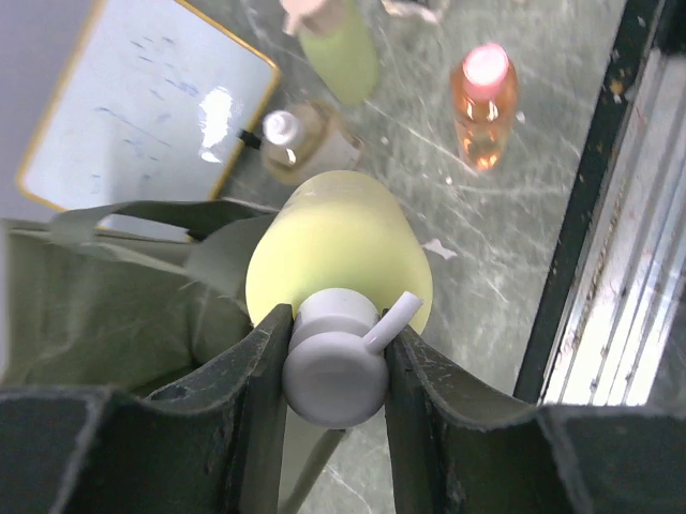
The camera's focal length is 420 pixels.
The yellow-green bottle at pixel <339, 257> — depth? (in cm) 15.2 cm.
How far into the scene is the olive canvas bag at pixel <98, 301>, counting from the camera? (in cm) 39.2 cm.
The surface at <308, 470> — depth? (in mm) 407 mm.
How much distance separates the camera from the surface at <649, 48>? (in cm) 45.0 cm.
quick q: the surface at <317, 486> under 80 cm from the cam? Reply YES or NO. YES.
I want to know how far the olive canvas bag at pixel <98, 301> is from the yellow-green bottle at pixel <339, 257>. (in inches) 13.1 in.
